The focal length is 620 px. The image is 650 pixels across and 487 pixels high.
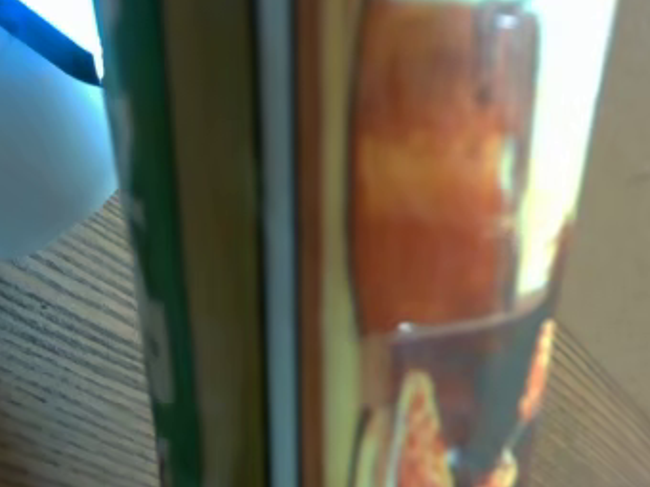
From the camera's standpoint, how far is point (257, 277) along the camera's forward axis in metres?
0.055

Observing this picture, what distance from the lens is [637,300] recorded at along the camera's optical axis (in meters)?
0.413

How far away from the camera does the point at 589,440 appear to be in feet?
1.386

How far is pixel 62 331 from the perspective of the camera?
0.179 m

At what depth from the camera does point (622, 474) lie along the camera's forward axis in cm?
45.1

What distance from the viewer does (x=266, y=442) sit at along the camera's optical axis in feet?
0.192

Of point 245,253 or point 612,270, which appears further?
point 612,270

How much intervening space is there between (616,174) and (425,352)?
1.033ft

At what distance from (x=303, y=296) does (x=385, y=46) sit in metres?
0.022

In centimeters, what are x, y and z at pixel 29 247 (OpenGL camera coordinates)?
(-8.1, -0.1, -17.3)

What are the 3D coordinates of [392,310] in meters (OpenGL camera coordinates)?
(0.006, -0.006, -0.056)

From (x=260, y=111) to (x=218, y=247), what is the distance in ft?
0.041

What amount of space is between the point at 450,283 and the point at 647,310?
0.424m

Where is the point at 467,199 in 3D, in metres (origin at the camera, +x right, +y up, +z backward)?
(0.013, 0.004, -0.054)

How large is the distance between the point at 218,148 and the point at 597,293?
16.20 inches

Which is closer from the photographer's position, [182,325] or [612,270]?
[182,325]

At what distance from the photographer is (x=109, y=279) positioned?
0.634ft

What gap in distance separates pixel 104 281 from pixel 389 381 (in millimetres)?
152

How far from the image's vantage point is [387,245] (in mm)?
54

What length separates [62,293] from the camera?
181mm
